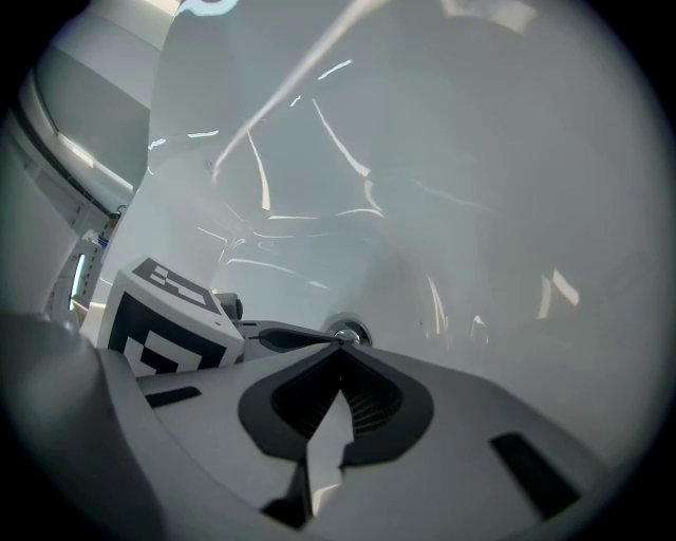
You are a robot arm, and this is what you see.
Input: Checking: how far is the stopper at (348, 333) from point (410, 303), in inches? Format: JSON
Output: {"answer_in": 3.2}
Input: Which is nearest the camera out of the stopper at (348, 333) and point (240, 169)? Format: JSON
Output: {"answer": "stopper at (348, 333)"}
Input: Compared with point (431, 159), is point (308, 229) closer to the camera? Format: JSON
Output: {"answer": false}
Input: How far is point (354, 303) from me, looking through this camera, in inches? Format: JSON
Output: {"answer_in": 6.9}
